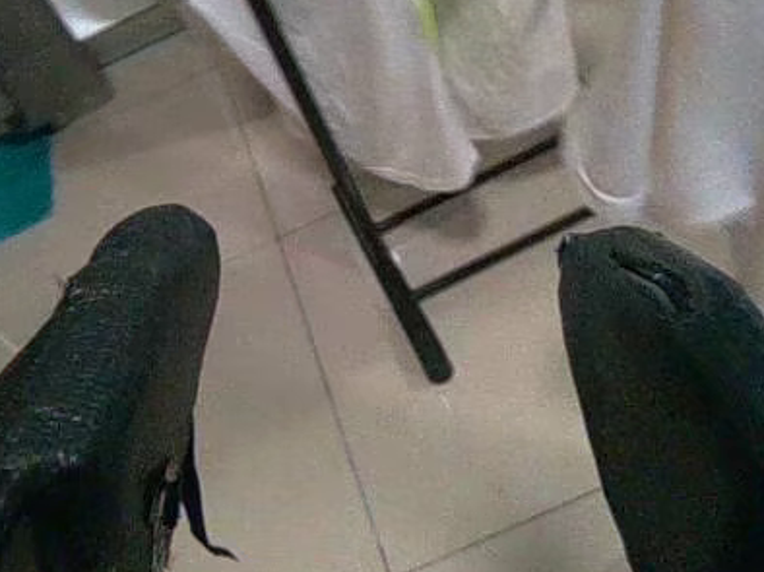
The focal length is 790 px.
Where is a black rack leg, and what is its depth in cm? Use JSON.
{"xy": [427, 349], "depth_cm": 97.3}
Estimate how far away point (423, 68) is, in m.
0.792
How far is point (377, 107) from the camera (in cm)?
85.2
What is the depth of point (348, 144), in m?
0.929
